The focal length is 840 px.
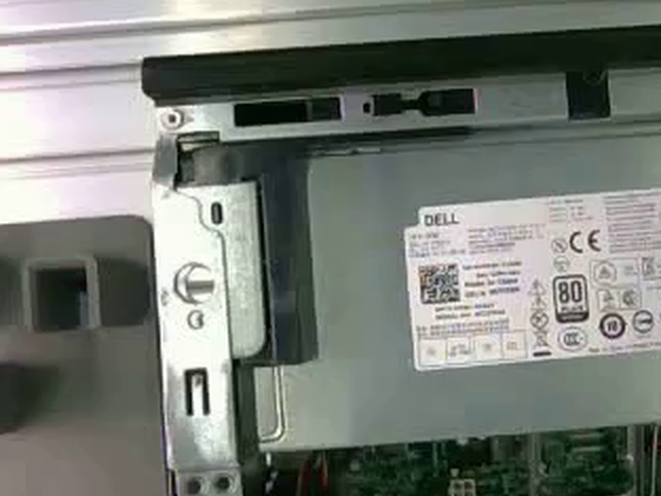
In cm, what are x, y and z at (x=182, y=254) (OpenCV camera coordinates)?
(-3.6, 0.2, 21.1)

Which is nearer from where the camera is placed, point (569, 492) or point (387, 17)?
point (569, 492)

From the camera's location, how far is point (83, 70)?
1.299 ft

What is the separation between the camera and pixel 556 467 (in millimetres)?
348

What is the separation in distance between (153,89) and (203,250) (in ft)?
0.136

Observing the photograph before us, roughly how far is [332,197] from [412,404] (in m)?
0.058

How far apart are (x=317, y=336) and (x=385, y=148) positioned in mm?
52

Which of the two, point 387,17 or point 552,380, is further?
point 387,17

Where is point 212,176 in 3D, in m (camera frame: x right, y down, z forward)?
(-0.029, -0.018, 0.215)

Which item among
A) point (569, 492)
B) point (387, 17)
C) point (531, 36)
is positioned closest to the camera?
point (531, 36)

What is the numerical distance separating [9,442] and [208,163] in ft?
0.738

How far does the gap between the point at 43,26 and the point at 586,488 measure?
1.044 ft

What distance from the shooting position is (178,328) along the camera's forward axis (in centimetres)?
21.0

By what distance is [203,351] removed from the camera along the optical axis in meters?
0.209

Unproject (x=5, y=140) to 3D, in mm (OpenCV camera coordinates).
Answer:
(-146, -48, 397)

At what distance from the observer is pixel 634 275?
0.699 feet

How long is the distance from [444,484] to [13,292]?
0.679ft

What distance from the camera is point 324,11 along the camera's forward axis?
38.7 cm

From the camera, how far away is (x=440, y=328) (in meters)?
0.217

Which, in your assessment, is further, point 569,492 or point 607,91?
point 569,492

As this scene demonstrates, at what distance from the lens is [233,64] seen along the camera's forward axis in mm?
211

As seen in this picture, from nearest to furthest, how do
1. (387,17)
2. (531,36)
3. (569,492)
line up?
1. (531,36)
2. (569,492)
3. (387,17)

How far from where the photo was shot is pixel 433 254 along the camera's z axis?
218mm
